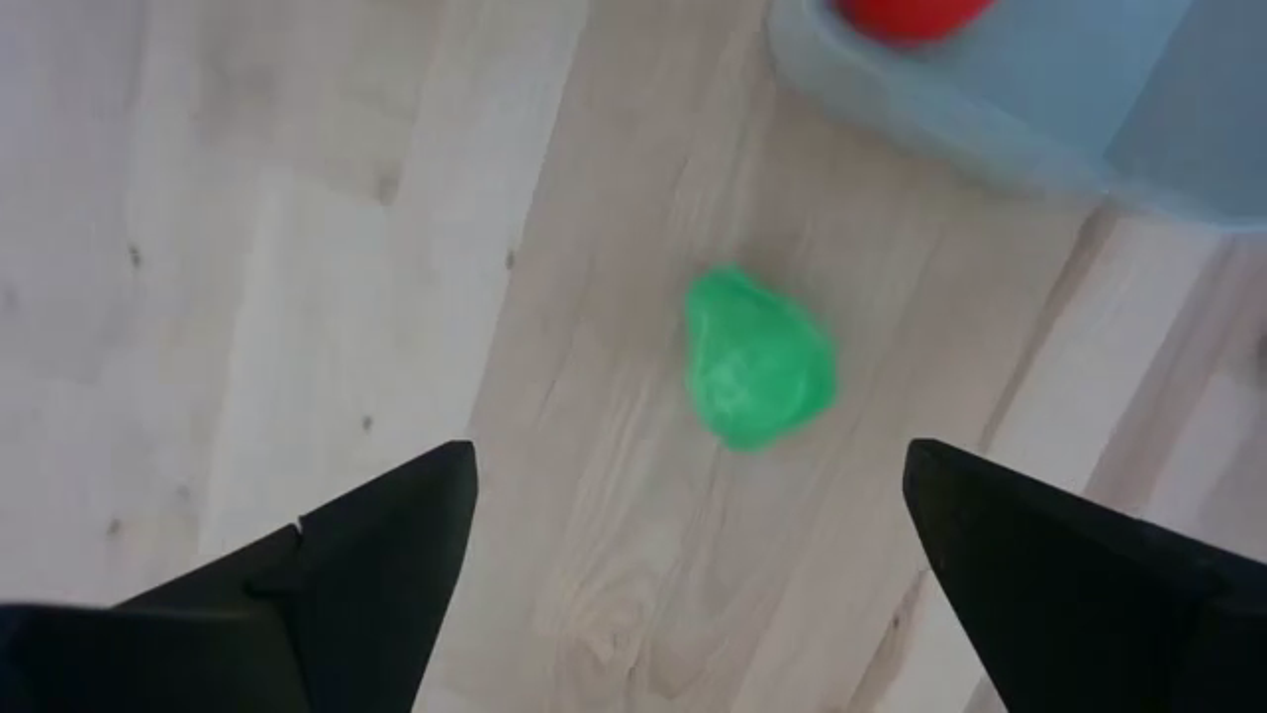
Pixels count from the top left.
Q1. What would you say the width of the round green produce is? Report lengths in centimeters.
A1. 4.5 centimetres.

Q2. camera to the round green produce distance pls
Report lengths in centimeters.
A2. 19.3 centimetres.

